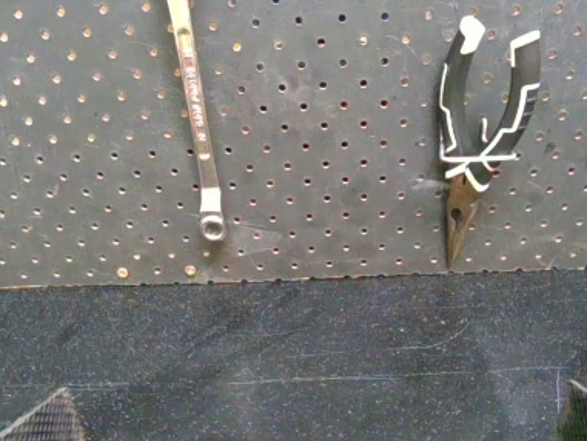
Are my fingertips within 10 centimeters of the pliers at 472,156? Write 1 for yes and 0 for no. 0
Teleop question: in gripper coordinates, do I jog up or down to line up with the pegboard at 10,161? Move down.
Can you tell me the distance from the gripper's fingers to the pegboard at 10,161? It measures 12.8 inches.
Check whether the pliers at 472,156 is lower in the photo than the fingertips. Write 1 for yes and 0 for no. 0.
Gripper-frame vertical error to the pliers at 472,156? Move the gripper 1.1 inches down.
